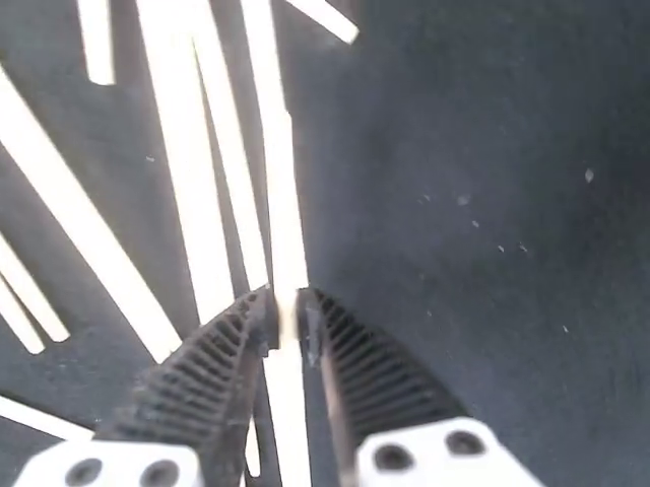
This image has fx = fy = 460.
**I want to know how far the spot at pixel (116, 301) is from the camera.
Options: 94 mm | 167 mm | 30 mm | 53 mm**
167 mm

**the depth at the spot at pixel (584, 138)?
Options: 143 mm | 72 mm**
143 mm

**Where along the depth axis is the spot at pixel (371, 142), counting from the camera?
Options: 144 mm | 66 mm | 683 mm | 313 mm**
144 mm

